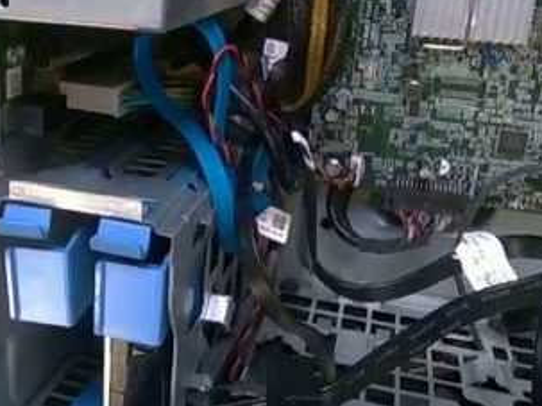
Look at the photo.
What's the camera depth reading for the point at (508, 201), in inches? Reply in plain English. Its depth is about 12.7 in.
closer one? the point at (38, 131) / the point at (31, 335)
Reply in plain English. Pretty sure it's the point at (38, 131).
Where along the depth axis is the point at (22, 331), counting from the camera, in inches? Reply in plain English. 10.6 in from the camera.
